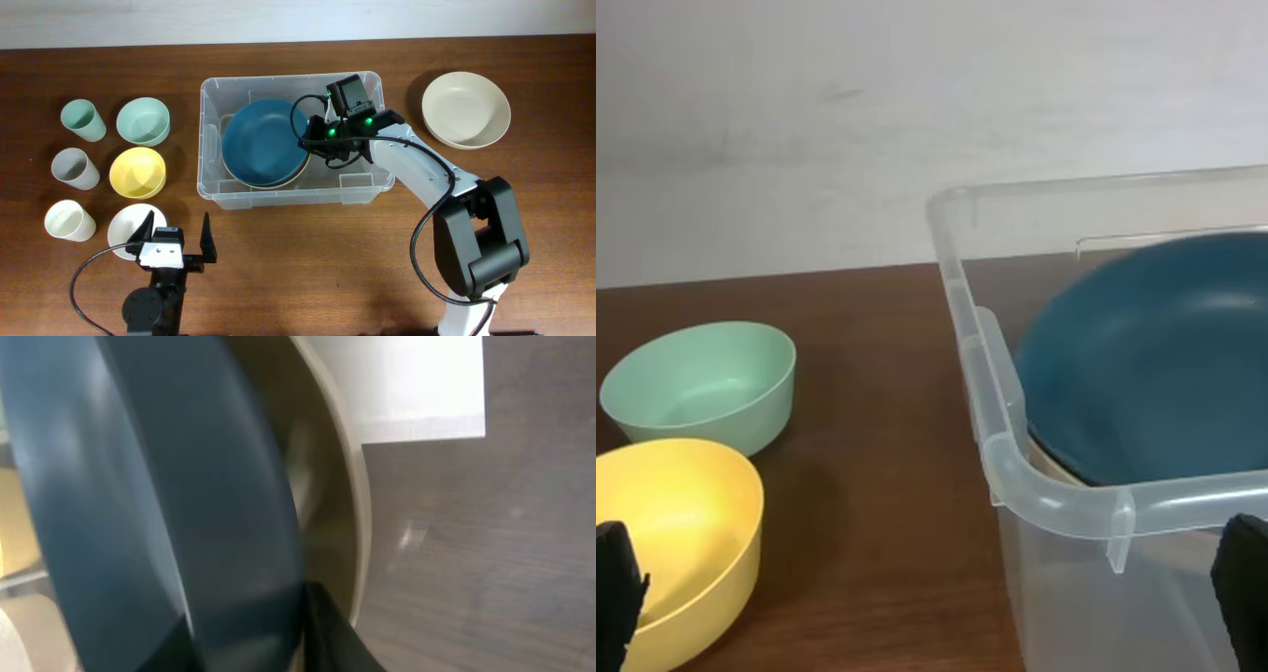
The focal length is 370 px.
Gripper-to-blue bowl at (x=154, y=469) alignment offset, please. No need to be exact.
left by 18 millimeters / up by 43 millimeters
